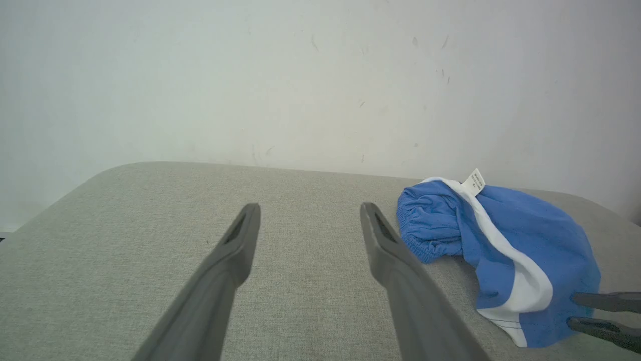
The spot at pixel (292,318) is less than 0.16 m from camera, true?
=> No
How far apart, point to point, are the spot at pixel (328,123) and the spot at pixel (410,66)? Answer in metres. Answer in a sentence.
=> Taking depth into account, the spot at pixel (328,123) and the spot at pixel (410,66) are 0.209 m apart.
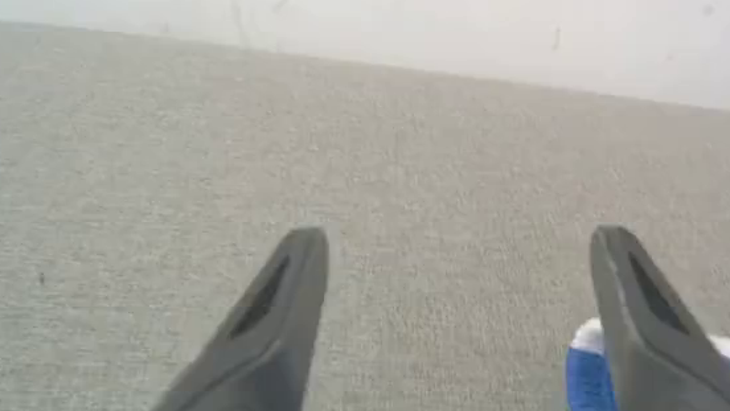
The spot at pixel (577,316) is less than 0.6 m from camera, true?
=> Yes
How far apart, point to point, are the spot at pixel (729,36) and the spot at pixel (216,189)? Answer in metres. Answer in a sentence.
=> Taking depth into account, the spot at pixel (729,36) and the spot at pixel (216,189) are 0.470 m apart.
